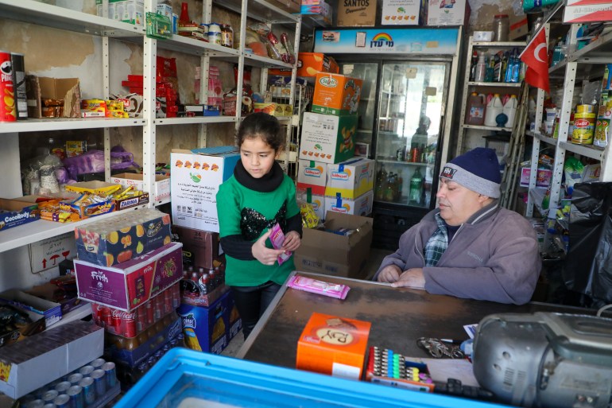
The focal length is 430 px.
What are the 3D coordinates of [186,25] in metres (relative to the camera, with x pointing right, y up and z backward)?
(-0.78, 1.16, -2.82)

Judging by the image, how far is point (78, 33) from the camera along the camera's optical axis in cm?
244

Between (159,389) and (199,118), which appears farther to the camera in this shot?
(199,118)

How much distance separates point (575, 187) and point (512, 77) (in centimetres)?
348

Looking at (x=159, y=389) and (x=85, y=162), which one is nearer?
(x=159, y=389)

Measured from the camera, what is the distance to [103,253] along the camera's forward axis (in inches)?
81.7

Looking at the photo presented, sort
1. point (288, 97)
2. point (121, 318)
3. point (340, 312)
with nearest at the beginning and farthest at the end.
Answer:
1. point (340, 312)
2. point (121, 318)
3. point (288, 97)

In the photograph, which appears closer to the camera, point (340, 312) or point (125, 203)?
point (340, 312)

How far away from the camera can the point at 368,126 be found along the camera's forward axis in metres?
5.48

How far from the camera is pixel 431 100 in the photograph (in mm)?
5230

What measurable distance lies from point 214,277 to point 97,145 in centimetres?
111

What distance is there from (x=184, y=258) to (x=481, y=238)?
192 centimetres

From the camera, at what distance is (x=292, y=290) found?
5.26ft

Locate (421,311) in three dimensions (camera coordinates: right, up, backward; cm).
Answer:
(40, -37, -149)

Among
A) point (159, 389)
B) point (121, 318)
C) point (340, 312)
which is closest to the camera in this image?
point (159, 389)

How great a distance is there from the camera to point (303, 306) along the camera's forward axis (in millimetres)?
1480

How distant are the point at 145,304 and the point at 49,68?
1.36 metres

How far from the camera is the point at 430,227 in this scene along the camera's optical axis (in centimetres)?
200

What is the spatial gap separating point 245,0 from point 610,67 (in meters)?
2.49

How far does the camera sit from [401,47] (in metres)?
4.83

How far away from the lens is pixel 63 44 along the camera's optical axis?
2.37m

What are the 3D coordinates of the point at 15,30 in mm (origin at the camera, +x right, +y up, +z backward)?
(-1414, 843, -2109)

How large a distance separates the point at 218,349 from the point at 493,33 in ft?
14.2
